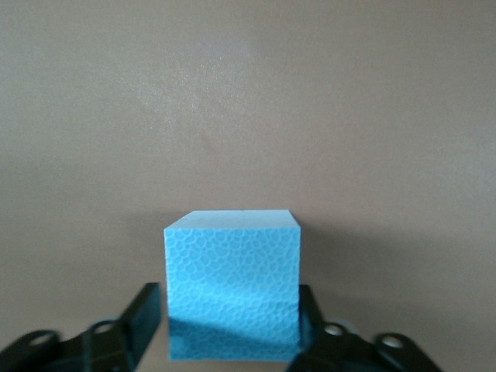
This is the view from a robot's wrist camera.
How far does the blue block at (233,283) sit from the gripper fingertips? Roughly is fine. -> About 38 millimeters.
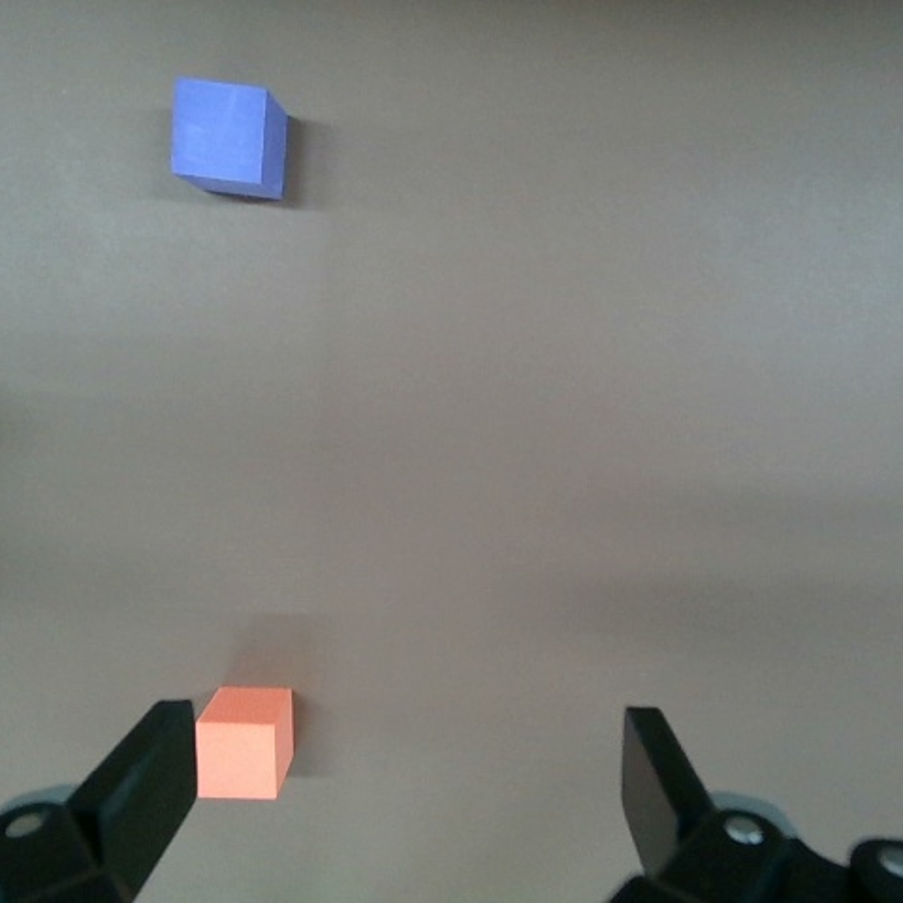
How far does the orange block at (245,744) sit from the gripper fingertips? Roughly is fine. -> About 444 millimeters.
